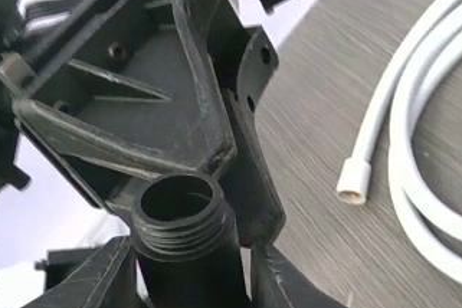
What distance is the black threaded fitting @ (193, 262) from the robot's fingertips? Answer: Roughly 0.032 metres.
